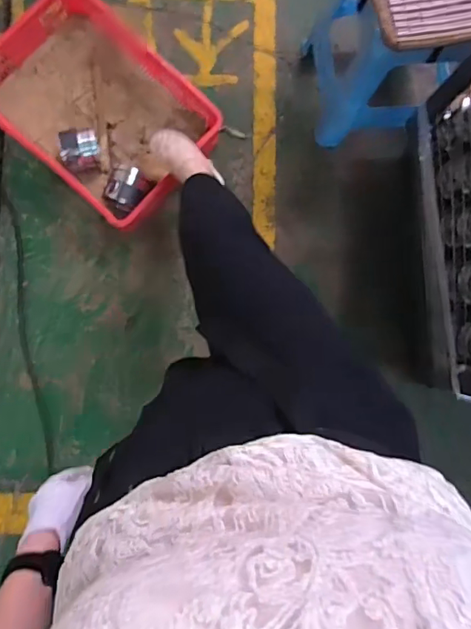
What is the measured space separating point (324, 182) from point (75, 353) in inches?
35.26

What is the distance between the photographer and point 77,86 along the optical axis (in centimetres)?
135.5

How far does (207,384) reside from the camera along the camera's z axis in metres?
0.531

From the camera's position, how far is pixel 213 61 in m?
1.414

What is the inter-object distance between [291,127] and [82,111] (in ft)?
2.062

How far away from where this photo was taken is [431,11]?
97.8 centimetres

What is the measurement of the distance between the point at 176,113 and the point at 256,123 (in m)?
0.249

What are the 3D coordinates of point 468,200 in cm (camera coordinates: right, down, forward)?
(51.4, -25.6, 104.9)

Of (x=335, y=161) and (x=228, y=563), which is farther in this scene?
(x=335, y=161)

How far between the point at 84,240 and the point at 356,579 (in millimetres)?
1300

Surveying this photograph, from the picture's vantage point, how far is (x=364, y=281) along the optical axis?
1.464m

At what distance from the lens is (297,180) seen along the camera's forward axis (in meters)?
1.450

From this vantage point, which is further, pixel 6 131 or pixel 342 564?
pixel 6 131

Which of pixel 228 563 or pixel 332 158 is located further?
pixel 332 158

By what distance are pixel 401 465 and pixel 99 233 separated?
3.885 ft

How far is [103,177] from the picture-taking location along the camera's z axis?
4.547 feet

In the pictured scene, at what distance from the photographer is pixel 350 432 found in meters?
0.421

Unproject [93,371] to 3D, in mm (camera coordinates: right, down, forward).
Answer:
(-410, 157, 1406)

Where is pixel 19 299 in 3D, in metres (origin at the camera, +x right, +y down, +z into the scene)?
(-0.627, -0.048, 1.386)

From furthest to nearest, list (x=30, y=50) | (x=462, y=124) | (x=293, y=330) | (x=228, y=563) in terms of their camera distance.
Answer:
(x=30, y=50) > (x=462, y=124) > (x=293, y=330) > (x=228, y=563)

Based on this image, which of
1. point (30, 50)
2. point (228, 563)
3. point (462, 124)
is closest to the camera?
point (228, 563)

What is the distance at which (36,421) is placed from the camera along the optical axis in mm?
1391

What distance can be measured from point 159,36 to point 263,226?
2.263 feet
